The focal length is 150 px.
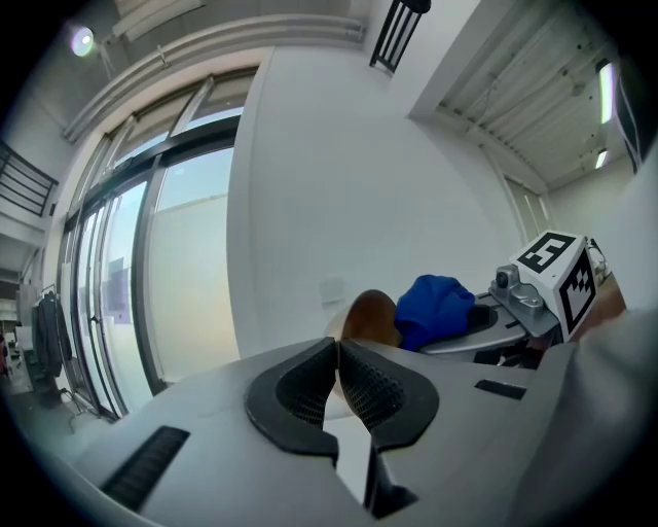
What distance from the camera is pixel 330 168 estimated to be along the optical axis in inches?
26.51

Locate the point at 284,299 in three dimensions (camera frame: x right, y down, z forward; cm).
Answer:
(-17.3, 13.8, 55.0)

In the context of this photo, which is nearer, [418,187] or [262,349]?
[262,349]

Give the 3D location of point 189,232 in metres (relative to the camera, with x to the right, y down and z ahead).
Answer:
(-0.972, -0.203, 0.838)

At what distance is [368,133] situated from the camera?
75.8 cm

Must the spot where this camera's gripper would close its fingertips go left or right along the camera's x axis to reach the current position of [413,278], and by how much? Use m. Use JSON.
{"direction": "right", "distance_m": 0.354}

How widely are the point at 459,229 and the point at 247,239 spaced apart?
3.523 ft

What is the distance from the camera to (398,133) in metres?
0.802

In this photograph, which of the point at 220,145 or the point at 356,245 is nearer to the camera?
the point at 356,245

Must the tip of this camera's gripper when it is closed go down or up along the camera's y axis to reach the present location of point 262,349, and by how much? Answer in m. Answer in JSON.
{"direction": "down", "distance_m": 0.266}

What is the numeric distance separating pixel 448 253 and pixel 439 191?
374 millimetres

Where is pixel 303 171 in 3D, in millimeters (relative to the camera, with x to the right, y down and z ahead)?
(-127, -417, 652)

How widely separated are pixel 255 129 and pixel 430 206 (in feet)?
3.467

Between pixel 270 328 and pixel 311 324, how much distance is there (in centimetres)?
14.9

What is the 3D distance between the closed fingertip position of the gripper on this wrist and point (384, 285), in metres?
0.543

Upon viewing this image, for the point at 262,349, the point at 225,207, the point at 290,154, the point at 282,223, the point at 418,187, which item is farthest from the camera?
the point at 225,207

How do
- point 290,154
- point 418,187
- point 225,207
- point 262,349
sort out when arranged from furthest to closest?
point 225,207 → point 418,187 → point 290,154 → point 262,349

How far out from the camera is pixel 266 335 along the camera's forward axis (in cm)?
51.4

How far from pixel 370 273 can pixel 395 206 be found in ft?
1.150

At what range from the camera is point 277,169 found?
0.637 meters

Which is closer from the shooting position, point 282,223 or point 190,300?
point 282,223

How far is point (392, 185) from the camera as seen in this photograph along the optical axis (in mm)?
705

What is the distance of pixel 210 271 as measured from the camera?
32.14 inches

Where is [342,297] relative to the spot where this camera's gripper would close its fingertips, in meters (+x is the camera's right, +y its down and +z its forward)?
(0.036, 0.084, 0.468)

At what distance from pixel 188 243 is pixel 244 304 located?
30.28 inches

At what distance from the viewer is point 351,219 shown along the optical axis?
64.0cm

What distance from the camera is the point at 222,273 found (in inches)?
32.41
